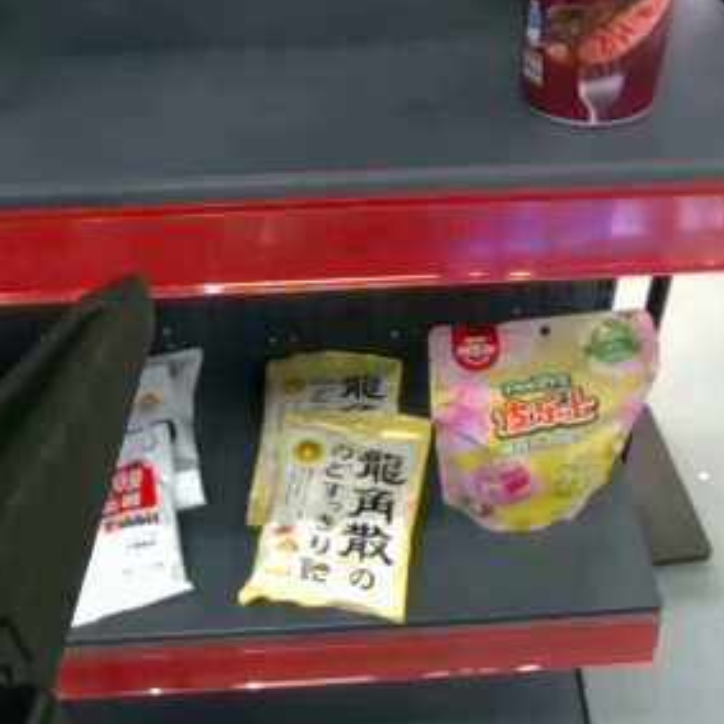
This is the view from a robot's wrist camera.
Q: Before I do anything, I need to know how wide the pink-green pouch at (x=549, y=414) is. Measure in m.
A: 0.179
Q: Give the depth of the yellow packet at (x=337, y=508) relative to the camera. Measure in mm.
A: 731
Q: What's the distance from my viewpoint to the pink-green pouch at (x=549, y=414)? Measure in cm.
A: 67.6
